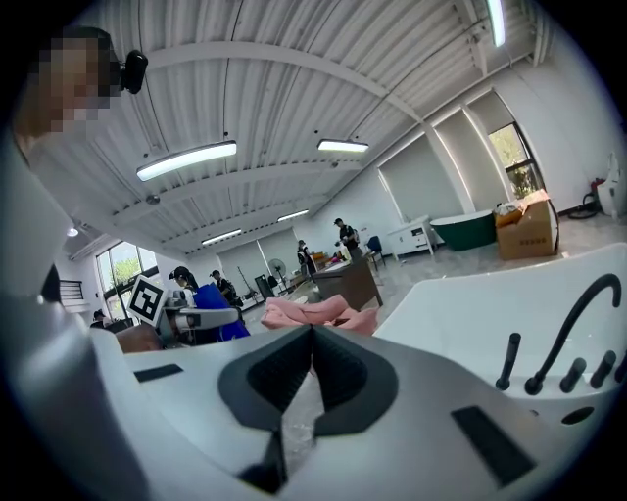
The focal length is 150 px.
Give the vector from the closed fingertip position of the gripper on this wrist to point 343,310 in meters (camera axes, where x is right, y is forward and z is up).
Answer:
(0.265, 1.226, -0.512)

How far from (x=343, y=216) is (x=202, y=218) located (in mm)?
4371

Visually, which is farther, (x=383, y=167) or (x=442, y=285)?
(x=383, y=167)

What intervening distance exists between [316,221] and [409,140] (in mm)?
4150

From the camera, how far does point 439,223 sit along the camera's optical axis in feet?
7.923

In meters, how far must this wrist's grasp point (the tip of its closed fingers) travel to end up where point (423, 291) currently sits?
1.097

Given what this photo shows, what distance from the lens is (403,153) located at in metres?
2.994

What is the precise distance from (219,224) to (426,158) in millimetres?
5552

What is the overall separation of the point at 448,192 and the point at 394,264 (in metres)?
2.141

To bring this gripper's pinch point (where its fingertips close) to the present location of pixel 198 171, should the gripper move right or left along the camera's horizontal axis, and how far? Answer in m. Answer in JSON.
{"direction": "left", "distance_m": 1.815}

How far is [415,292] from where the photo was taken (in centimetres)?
87.3

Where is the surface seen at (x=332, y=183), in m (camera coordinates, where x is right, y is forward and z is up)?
(0.540, 4.576, 2.234)

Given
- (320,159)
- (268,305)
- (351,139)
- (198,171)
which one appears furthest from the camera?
(320,159)

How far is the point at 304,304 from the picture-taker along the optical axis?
135.6cm

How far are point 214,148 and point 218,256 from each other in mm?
4031

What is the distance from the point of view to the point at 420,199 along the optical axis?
3.083 meters

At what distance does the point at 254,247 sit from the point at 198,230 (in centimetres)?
184.5

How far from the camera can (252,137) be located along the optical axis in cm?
171.1

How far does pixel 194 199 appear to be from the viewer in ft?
7.496

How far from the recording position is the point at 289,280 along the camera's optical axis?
4.882 m

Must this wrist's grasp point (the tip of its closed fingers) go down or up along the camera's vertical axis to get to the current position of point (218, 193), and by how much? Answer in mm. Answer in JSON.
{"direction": "up", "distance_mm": 1226}

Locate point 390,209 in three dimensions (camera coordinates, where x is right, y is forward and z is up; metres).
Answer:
(2.062, 3.769, 1.154)

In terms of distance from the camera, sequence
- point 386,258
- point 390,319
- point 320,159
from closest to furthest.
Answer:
point 390,319 → point 320,159 → point 386,258

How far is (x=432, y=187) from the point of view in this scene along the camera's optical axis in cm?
275.3

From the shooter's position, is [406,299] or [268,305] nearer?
[406,299]

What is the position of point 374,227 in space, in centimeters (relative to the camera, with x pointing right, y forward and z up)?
(180.8, 434.7, 73.7)
